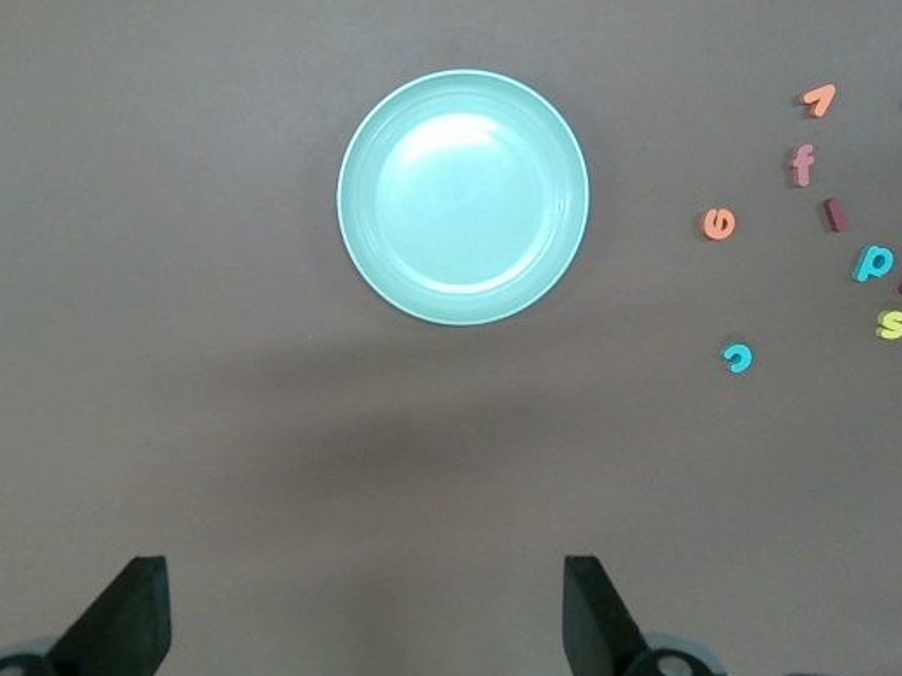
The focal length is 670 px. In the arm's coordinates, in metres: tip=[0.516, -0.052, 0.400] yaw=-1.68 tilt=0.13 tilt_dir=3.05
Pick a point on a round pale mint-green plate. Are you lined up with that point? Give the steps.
Round pale mint-green plate: at (464, 180)
Where the gripper would land: (396, 289)
Offset right in the picture ≈ 0.057 m
Offset up in the picture ≈ 0.086 m
Picture right, in the arm's axes = (cos(yaw), sin(yaw)) = (cos(-1.68), sin(-1.68)) = (-0.109, -0.994)
Picture up, in the arm's axes = (-sin(yaw), cos(yaw)) = (0.994, -0.109)
Move = offset right × picture right + offset up × picture up = 0.057 × (-0.109, -0.994) + 0.086 × (0.994, -0.109) = (0.079, -0.066) m
Target = tip + move = (0.516, -0.052) + (0.079, -0.066) = (0.595, -0.118) m
Distance to move = √(0.079² + (-0.066)²) = 0.103 m
Lined up (within 0.02 m)? 0.103 ≥ 0.02, so no
